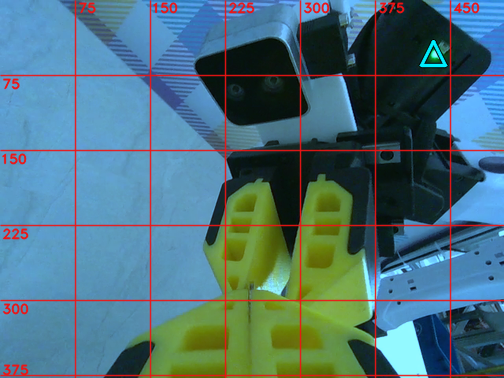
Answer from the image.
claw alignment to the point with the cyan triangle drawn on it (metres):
right 0.103 / up 0.066
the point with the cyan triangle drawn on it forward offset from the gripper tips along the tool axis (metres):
0.118
